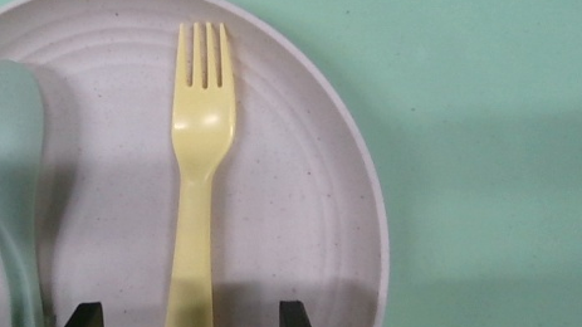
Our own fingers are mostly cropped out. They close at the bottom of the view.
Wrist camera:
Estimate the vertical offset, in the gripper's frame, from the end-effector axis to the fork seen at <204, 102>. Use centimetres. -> 7.3 up
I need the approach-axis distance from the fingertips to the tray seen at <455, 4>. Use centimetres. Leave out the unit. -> 3.6
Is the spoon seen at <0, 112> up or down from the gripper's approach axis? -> up
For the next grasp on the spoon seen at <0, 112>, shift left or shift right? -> left
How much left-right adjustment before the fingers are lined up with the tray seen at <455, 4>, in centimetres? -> 10.2 to the right
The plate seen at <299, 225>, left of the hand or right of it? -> right
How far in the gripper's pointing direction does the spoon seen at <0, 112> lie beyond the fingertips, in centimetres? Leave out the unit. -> 2.8
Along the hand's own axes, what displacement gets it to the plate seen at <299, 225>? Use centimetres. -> 4.1 to the right / 2.5 up / 2.9 forward
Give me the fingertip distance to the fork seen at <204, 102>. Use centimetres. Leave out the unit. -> 8.0
